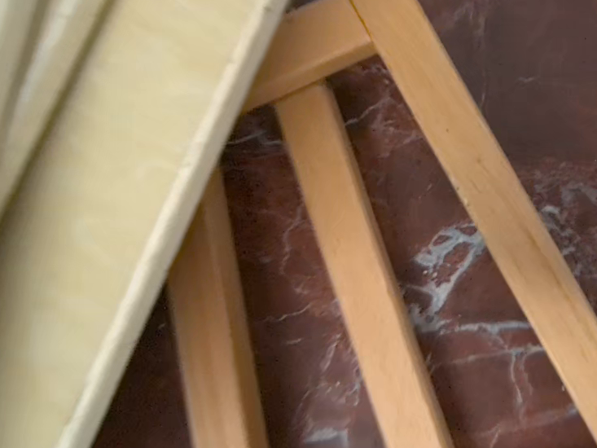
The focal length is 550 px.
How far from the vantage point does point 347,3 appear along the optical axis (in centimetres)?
18.0

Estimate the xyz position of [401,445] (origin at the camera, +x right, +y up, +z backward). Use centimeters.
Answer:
(3.4, -6.7, -17.7)

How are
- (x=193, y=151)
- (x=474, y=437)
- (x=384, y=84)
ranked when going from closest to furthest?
(x=193, y=151) → (x=474, y=437) → (x=384, y=84)

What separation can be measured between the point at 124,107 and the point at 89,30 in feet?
0.072

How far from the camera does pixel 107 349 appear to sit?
0.155 metres

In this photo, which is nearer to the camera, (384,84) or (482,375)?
(482,375)

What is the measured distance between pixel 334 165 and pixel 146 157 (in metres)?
0.062

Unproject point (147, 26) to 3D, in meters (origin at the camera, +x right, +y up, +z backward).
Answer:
(-0.037, 0.049, -0.163)

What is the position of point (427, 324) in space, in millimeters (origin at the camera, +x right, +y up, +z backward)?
(47, -34, -194)

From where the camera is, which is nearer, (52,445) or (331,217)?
(52,445)

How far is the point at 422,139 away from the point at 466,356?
0.076 m

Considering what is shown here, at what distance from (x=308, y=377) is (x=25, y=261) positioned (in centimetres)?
9.3

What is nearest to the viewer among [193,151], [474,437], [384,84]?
[193,151]

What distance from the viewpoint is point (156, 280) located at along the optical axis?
0.157 meters

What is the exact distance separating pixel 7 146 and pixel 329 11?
94mm

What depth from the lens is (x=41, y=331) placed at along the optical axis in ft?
0.537

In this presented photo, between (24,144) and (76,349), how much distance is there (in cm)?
5.1

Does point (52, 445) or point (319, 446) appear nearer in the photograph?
point (52, 445)

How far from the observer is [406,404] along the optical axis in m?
0.179

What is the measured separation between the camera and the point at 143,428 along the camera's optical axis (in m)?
0.230

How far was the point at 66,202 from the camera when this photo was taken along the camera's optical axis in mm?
166

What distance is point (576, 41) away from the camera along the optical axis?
18.1 centimetres

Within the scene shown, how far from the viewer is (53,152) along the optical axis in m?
0.171
